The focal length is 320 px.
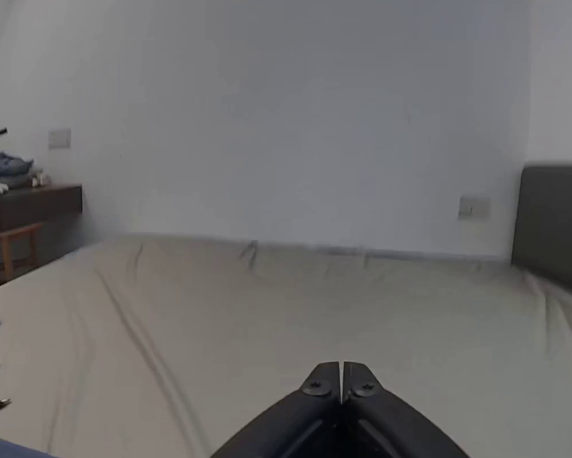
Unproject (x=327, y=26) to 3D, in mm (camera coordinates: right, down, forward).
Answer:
(157, -913, 1272)

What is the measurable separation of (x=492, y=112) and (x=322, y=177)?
35.09 inches

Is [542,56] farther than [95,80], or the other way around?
[95,80]

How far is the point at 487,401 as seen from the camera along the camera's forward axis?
0.43m

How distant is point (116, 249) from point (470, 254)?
1.61 m

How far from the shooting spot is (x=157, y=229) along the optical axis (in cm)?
150.8

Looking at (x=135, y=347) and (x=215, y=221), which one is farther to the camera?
(x=215, y=221)

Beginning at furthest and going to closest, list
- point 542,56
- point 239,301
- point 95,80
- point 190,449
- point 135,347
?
point 95,80, point 542,56, point 239,301, point 135,347, point 190,449

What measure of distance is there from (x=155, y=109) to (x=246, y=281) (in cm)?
95.9

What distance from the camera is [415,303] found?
2.893 ft

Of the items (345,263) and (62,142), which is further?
(62,142)

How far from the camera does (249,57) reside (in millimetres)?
1328

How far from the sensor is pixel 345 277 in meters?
1.09

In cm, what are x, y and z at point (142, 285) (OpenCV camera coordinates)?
(-43.8, 16.9, 92.4)

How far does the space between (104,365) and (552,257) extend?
152.8cm

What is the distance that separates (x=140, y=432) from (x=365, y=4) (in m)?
1.67

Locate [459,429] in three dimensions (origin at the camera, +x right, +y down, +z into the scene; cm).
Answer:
(25.2, 31.3, 38.7)

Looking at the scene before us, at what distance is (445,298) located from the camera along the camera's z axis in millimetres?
914

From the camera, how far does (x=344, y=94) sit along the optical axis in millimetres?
1328

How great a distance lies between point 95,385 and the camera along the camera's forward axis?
464 millimetres

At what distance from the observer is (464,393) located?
1.539ft

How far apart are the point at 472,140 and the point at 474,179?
184mm

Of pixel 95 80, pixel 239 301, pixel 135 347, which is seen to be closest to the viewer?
pixel 135 347
